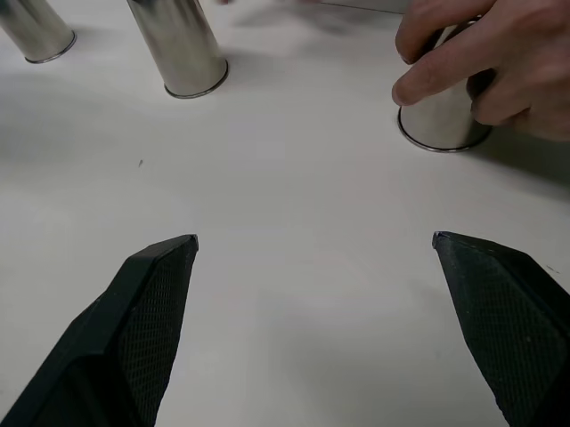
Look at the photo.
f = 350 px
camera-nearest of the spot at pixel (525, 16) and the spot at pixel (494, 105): the spot at pixel (525, 16)
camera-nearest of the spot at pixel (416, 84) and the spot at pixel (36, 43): the spot at pixel (416, 84)
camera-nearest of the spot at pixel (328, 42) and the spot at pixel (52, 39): the spot at pixel (328, 42)
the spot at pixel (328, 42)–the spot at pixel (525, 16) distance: 0.18 metres
